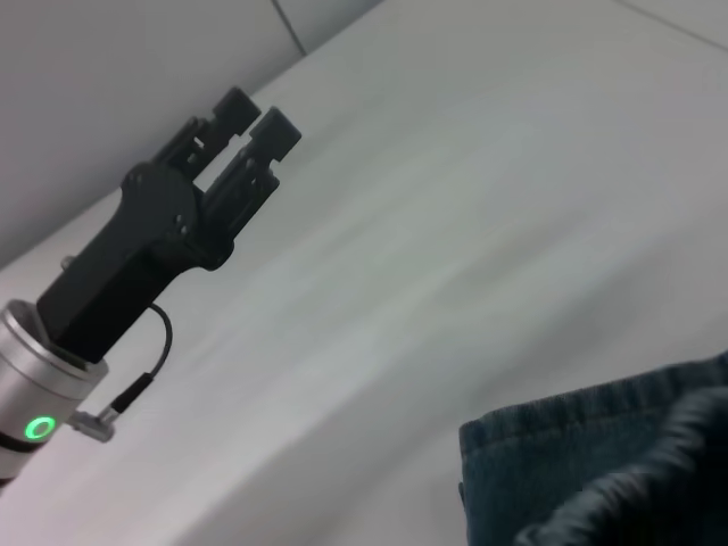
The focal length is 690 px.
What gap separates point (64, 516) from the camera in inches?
17.07

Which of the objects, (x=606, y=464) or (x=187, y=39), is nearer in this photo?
(x=606, y=464)

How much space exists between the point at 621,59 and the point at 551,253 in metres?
0.163

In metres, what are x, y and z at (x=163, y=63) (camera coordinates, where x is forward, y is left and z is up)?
(0.590, 0.177, 0.180)

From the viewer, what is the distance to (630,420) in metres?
0.320

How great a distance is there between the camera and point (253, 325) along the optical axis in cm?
46.5

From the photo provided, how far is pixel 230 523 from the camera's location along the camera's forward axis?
1.259ft

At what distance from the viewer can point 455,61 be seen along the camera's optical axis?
542 mm

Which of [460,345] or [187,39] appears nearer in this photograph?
[460,345]

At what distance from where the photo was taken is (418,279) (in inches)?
16.98

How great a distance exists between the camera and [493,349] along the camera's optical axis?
1.249 ft

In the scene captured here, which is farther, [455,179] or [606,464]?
[455,179]

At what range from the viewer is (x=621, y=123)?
43.8 cm

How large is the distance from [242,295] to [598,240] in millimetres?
241

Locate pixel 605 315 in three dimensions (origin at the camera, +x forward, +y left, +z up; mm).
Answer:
(366, -124, -22)

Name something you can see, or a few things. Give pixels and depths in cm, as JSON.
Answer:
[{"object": "shorts", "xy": [592, 455], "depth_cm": 31.8}]

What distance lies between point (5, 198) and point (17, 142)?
0.176 ft

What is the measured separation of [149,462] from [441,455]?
19.1 cm
